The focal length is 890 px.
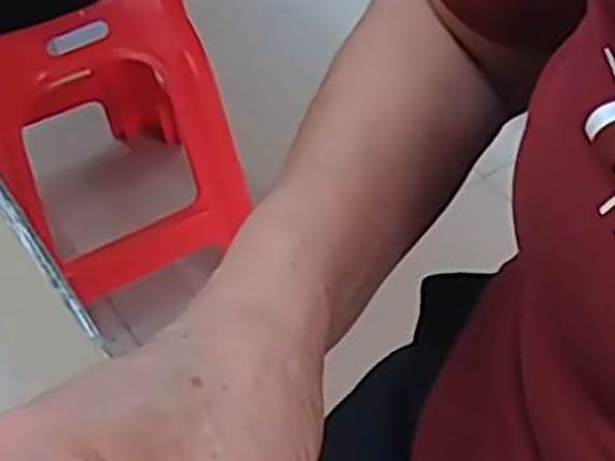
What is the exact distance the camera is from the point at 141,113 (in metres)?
1.46

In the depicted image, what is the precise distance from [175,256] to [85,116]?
1.150ft

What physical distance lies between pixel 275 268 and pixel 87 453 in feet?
0.26

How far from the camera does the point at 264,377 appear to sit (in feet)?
0.66

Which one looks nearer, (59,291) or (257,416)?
(257,416)

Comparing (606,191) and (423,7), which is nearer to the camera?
(606,191)

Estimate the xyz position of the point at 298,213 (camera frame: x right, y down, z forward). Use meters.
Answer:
(-0.002, -0.005, 0.259)

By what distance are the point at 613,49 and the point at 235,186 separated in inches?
39.52

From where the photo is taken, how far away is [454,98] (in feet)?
1.14

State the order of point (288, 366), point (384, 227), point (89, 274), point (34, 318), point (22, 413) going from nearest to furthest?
point (22, 413), point (288, 366), point (384, 227), point (34, 318), point (89, 274)

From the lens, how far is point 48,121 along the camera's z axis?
4.541 ft

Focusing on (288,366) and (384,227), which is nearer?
(288,366)

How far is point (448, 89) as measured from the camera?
34.6 centimetres

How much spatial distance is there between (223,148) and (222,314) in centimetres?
101.2

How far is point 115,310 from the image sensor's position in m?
1.23

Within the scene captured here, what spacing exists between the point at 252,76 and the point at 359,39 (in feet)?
4.31

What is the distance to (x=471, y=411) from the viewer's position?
32.8 cm

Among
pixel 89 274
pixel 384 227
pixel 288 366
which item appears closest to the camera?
pixel 288 366

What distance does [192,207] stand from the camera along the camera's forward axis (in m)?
1.18

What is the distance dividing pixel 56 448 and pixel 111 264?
995mm

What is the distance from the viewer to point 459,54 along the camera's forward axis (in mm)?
353

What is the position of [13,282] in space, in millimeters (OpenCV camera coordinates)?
(-111, 20, 346)

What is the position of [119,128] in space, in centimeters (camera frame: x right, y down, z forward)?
(-30.1, -16.5, 146.5)
